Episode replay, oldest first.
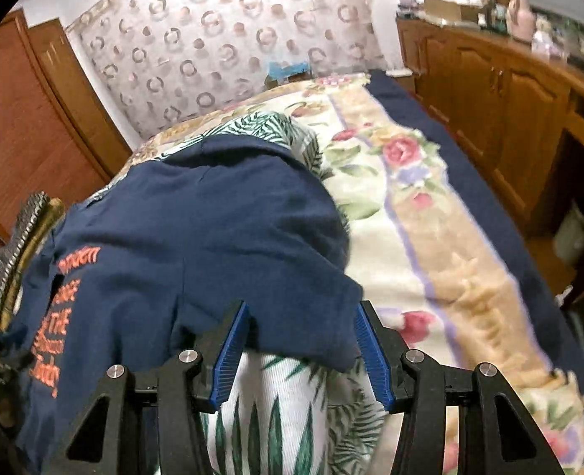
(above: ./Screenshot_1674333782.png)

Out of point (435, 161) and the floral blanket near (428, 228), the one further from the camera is point (435, 161).
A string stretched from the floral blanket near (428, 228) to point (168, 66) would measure 207 cm.
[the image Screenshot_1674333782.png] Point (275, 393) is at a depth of 12 cm.
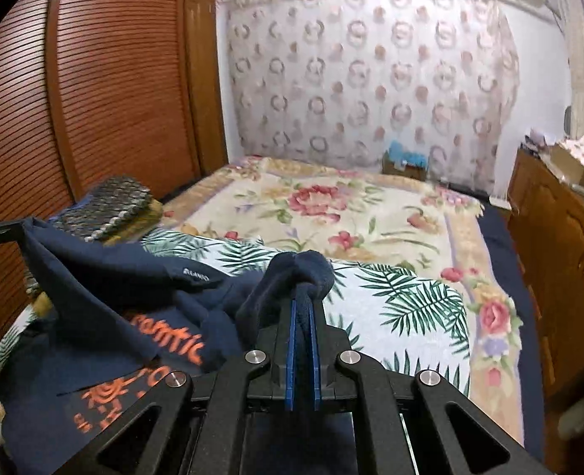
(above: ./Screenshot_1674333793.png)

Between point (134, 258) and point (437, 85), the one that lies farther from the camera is point (437, 85).
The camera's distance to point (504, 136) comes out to 126 cm.
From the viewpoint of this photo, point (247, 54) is 170 cm away.
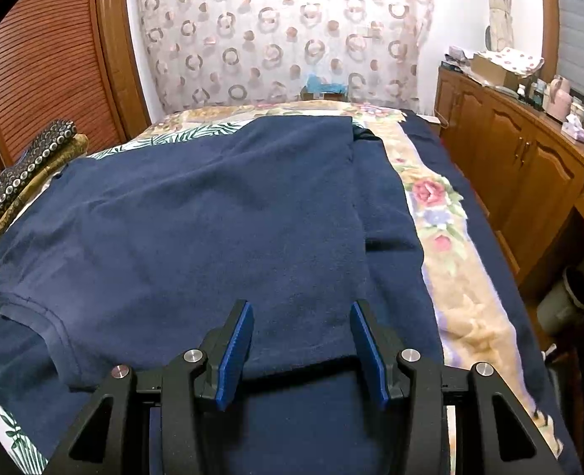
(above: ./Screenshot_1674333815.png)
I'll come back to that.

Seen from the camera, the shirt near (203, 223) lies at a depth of 18 cm.
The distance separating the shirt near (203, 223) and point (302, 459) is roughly 16 cm.
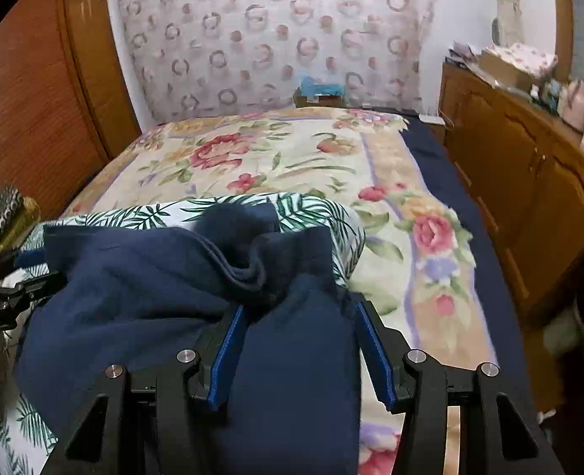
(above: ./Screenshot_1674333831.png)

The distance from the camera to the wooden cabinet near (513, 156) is 80 cm.
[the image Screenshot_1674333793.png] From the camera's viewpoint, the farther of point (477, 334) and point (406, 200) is point (406, 200).
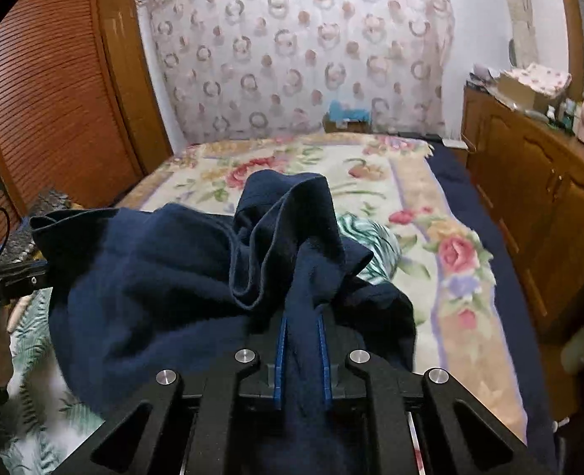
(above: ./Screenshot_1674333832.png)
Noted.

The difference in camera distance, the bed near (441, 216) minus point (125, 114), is -36 cm.
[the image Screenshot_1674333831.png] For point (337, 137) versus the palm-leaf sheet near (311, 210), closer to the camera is the palm-leaf sheet near (311, 210).
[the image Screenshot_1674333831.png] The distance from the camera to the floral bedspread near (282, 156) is 85 cm.
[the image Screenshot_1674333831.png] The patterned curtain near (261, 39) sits 136 cm from the camera.
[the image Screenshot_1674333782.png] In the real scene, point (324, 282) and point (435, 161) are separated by 57 cm, point to point.
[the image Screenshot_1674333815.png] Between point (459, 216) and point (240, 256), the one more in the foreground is point (240, 256).
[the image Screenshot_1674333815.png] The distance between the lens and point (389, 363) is 7 cm.
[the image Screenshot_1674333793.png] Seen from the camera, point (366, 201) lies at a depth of 106 cm.
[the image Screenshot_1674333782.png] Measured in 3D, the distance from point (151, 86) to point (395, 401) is 231 cm.
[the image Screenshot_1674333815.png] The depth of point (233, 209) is 19 cm.
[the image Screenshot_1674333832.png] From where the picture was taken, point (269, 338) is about 9 cm away.
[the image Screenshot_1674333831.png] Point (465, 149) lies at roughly 126 cm from the camera.
